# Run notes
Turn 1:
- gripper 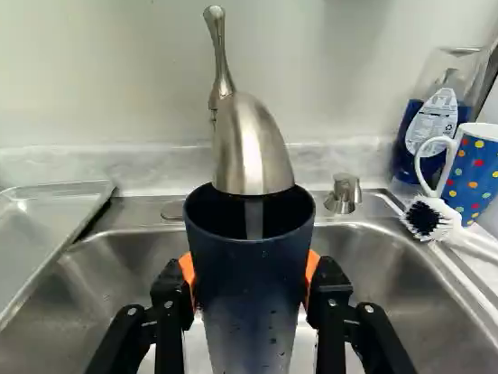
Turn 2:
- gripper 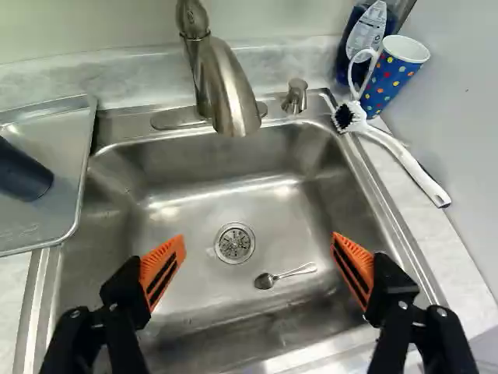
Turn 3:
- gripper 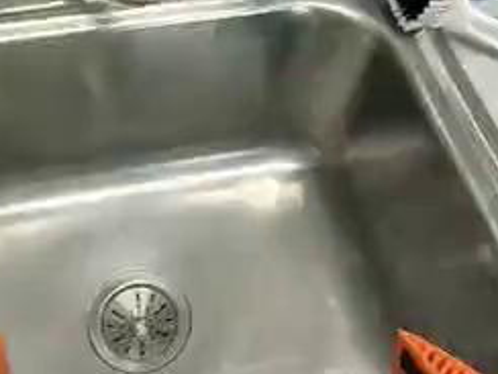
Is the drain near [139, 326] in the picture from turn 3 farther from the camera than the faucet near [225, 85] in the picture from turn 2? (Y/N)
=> Y.
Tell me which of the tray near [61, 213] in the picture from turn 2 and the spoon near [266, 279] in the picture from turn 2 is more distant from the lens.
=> spoon
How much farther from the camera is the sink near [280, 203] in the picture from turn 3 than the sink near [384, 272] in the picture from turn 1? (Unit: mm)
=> 241
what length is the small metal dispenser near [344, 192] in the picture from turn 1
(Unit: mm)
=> 68
